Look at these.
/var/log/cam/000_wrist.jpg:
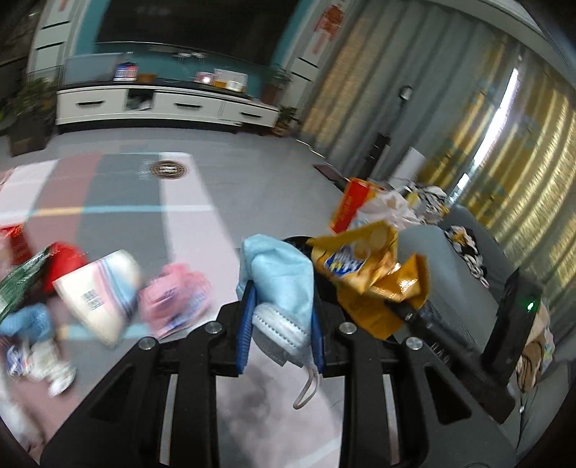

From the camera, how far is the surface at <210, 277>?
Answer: ~294 millimeters
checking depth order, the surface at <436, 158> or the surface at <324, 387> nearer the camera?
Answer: the surface at <324, 387>
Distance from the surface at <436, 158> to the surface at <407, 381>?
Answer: ~1925 millimeters
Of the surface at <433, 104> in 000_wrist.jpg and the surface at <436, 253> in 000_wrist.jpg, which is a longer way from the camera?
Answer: the surface at <433, 104> in 000_wrist.jpg
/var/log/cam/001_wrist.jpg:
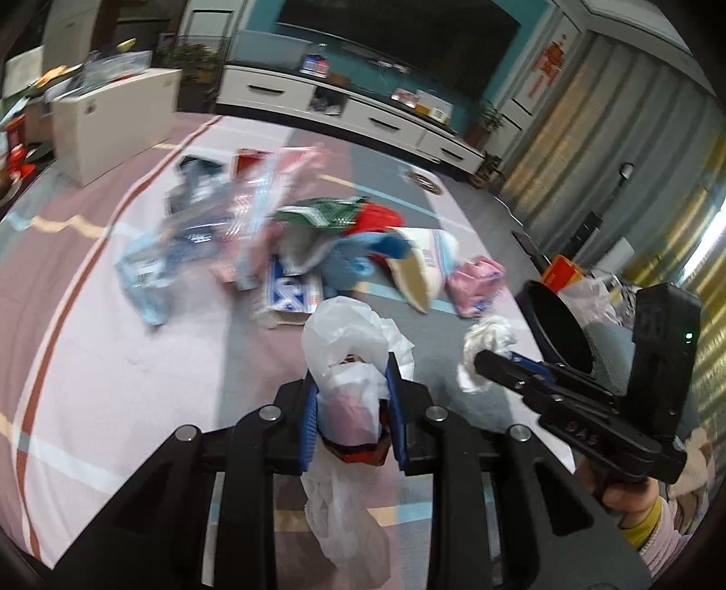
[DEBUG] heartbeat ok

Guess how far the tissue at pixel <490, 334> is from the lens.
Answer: ~172 millimeters
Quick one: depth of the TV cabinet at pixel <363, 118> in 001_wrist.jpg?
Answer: ~1616 millimeters
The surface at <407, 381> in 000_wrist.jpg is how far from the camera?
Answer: ~52 millimeters
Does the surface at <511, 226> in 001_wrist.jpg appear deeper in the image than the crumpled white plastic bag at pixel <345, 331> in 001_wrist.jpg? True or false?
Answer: true
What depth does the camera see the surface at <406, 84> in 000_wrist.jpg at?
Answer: ~1416 millimeters
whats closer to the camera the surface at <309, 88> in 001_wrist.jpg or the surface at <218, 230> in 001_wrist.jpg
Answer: the surface at <218, 230> in 001_wrist.jpg
